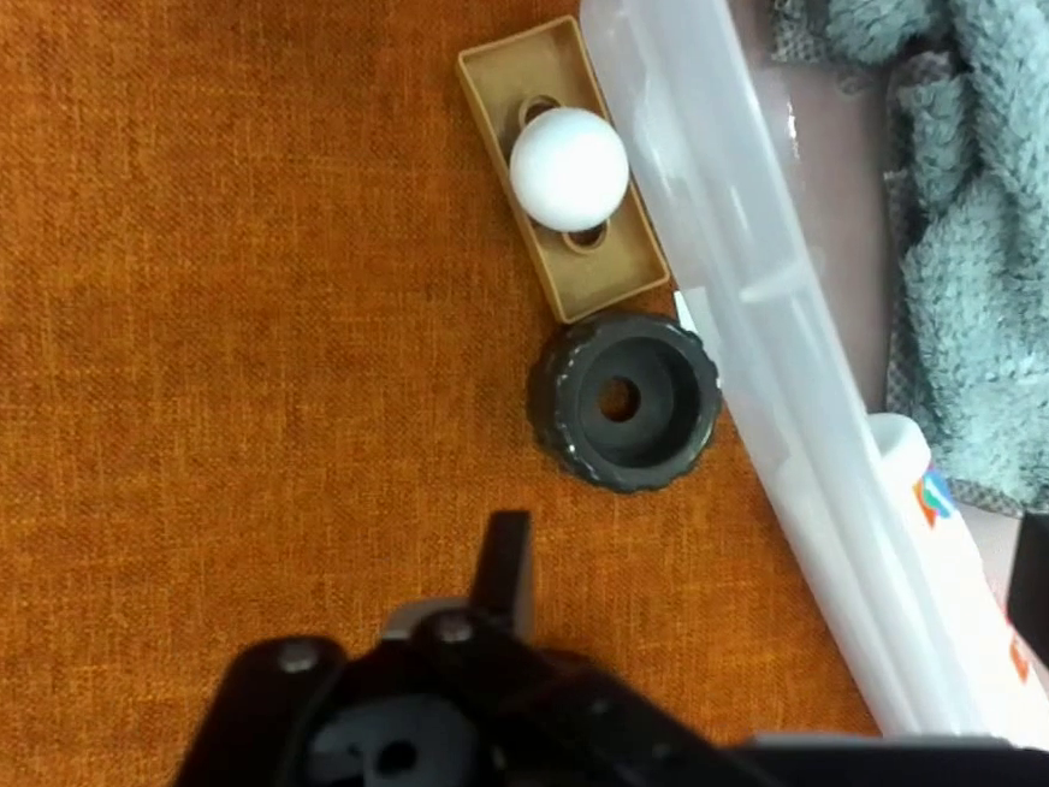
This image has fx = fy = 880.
Question: Facing the camera, which way do I nudge the white bottle near (x=967, y=591) so it gets nearer the white ball, my left or right?
Answer: right

Question: Does moving the white bottle near (x=967, y=591) a short way to the left in the image take it farther from the white ball?
Answer: no

Question: Which vertical edge of the picture, left or right, is nearest to the grey cloth near (x=1029, y=254)?
Answer: right

